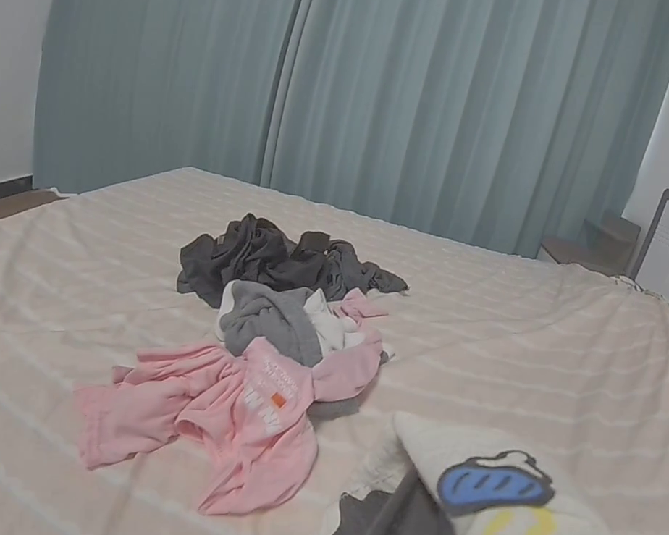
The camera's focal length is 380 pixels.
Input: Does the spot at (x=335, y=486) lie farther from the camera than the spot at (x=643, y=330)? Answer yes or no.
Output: no
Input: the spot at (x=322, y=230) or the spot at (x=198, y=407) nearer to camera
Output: the spot at (x=198, y=407)
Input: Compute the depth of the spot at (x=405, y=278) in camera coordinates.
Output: approx. 38.5 in
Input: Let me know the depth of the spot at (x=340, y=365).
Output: approx. 20.2 in
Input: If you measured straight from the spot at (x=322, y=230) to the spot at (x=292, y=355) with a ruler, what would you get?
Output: approx. 28.6 in
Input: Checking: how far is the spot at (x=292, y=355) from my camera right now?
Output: approx. 19.9 in
